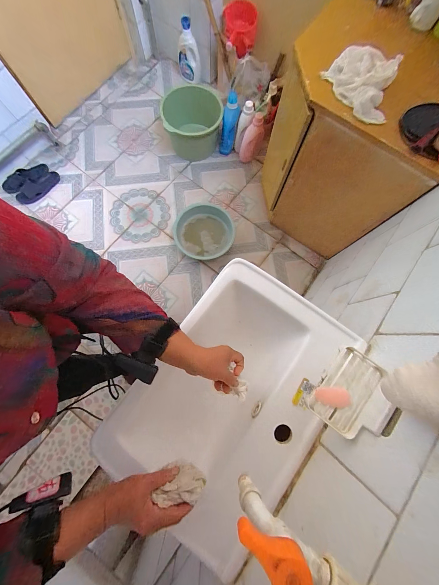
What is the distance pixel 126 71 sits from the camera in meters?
1.699

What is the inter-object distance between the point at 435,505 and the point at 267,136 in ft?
5.244

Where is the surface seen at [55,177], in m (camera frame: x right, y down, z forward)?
(-1.080, -0.761, 1.441)

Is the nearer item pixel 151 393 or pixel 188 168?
pixel 151 393

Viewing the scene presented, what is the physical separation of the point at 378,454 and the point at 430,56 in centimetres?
127.7

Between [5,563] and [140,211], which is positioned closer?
[5,563]

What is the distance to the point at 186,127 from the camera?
154.6 centimetres

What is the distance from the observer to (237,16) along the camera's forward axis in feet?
3.926

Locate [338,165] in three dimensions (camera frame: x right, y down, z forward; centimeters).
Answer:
(45.4, -48.4, 83.3)

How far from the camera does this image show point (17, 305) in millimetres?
217

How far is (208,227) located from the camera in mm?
1320

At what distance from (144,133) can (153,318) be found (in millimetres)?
1688

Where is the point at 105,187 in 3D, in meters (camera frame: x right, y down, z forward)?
(-0.751, -0.691, 1.435)

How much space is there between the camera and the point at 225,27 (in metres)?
1.305

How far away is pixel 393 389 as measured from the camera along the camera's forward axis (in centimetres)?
28.3

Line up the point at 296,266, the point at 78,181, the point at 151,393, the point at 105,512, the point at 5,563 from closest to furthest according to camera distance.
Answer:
the point at 5,563
the point at 105,512
the point at 151,393
the point at 296,266
the point at 78,181

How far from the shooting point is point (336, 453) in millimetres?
360

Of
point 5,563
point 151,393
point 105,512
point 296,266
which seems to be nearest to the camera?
point 5,563

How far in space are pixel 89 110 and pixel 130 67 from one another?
49.0cm

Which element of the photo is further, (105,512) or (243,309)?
(243,309)

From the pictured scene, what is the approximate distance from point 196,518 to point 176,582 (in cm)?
33.7

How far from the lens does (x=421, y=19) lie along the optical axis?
0.736m

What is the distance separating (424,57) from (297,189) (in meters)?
0.566
